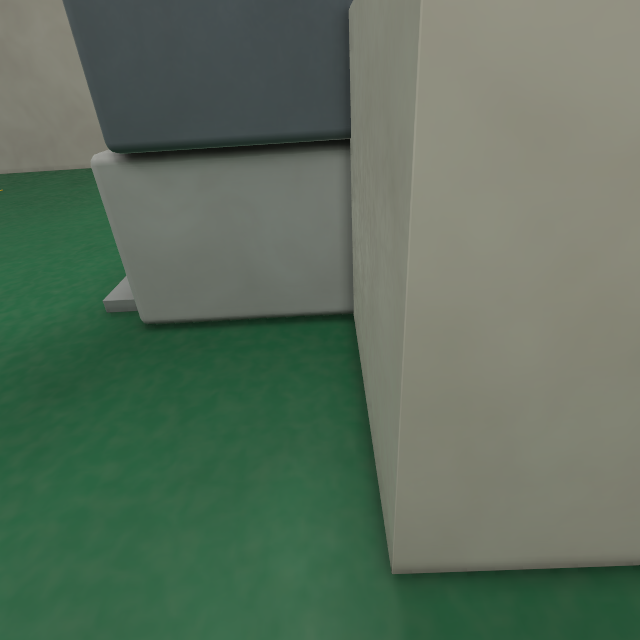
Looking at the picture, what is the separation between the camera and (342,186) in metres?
1.164

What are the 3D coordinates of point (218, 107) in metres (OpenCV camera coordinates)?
(-0.250, -0.523, 1.023)

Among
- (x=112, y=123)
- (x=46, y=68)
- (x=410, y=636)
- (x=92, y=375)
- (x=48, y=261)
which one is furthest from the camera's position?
(x=46, y=68)

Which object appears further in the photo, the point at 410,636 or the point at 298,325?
the point at 298,325

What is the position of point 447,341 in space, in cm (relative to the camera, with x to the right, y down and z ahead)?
(13.5, 2.3, 44.1)

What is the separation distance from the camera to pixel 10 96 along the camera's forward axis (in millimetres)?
3974

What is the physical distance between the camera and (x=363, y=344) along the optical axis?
101.9 cm

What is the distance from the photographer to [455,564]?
657 millimetres

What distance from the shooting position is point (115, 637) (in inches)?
24.34

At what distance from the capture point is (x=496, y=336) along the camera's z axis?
438 millimetres

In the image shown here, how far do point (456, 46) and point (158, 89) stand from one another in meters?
0.921

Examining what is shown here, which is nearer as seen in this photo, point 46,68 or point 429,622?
point 429,622

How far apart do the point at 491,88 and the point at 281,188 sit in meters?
0.899

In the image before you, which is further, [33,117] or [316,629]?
[33,117]

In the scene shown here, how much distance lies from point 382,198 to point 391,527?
0.488 m

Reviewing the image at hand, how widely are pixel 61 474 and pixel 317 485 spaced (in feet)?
1.805

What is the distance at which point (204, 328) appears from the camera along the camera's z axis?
54.16 inches

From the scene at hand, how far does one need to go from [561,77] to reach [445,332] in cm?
23.7

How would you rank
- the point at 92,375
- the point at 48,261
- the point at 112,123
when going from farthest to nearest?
the point at 48,261
the point at 92,375
the point at 112,123

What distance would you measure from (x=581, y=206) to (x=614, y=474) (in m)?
0.388

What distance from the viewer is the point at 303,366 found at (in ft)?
3.819

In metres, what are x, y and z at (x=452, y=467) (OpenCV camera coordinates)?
(0.173, 0.192, 0.541)

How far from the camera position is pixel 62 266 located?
6.366ft
